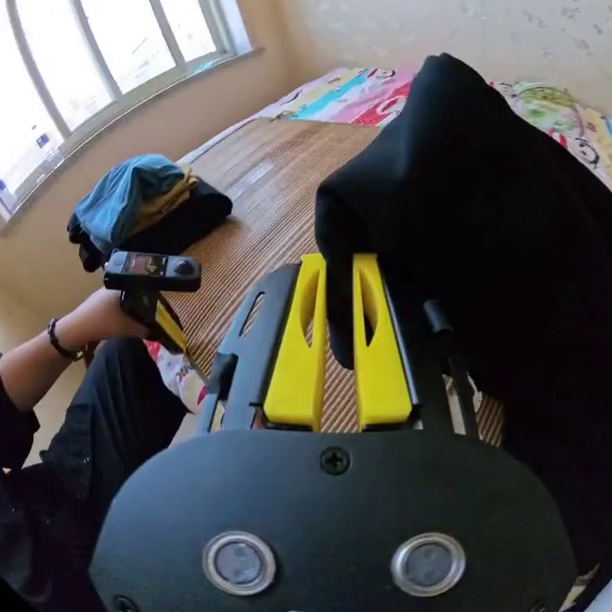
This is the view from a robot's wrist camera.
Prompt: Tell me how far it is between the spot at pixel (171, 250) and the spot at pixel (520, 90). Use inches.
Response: They're about 58.1 in apart.

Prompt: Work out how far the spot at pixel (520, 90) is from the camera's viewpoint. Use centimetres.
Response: The camera is 59.2 cm from the spot at pixel (520, 90).

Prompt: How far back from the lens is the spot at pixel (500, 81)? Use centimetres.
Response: About 71.6 cm.

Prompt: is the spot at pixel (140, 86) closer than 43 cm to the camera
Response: No

